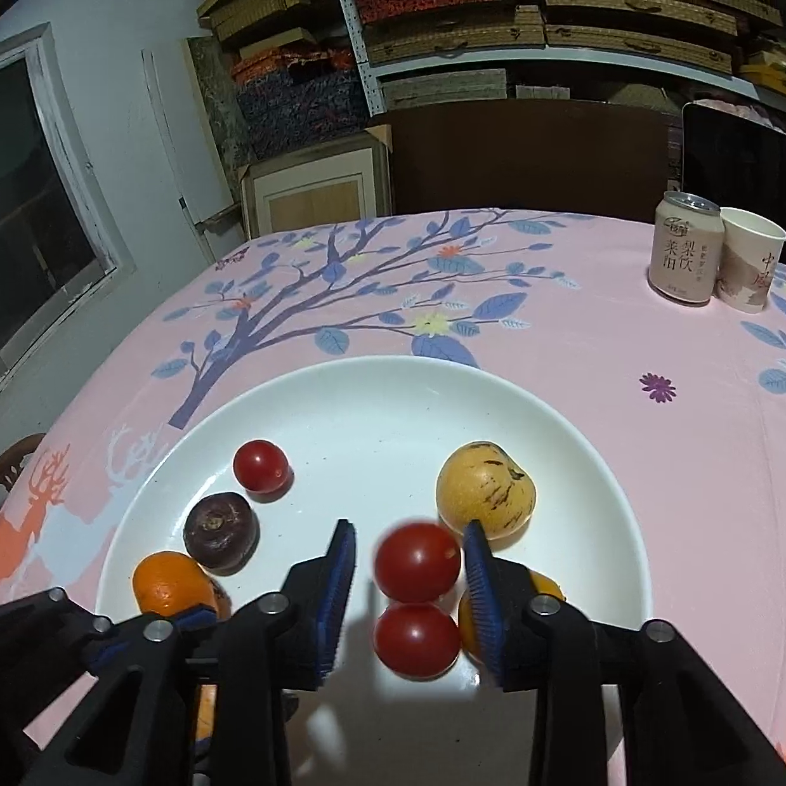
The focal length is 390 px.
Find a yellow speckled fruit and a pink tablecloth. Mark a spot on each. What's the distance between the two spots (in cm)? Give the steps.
Yellow speckled fruit: at (484, 491), depth ~ 14.6 cm
Pink tablecloth: at (662, 444), depth ~ 19.0 cm
Difference across the image ~ 11.6 cm
Depth difference = 19.0 - 14.6 = 4.4 cm
Total distance = sqrt(difference across the image**2 + depth difference**2) = sqrt(11.6**2 + 4.4**2) = 12.4 cm
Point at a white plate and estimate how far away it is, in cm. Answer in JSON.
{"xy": [383, 393], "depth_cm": 21.9}
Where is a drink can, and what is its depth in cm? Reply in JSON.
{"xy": [684, 247], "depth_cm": 23.4}
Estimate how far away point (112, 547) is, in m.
0.162
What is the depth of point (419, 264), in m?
0.379
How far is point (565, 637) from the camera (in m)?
0.067
